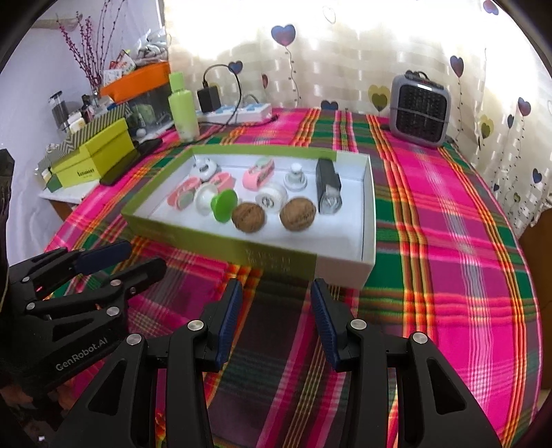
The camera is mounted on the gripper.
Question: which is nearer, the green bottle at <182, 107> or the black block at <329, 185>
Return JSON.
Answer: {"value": "black block"}

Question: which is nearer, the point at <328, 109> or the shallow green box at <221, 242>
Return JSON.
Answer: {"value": "shallow green box at <221, 242>"}

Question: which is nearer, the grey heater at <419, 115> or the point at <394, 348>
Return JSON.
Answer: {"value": "point at <394, 348>"}

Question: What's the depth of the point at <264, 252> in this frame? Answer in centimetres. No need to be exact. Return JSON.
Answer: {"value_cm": 14}

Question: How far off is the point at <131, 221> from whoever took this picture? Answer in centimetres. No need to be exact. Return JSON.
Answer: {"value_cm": 18}

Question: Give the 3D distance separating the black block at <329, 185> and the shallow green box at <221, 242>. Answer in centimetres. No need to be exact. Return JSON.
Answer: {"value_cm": 11}

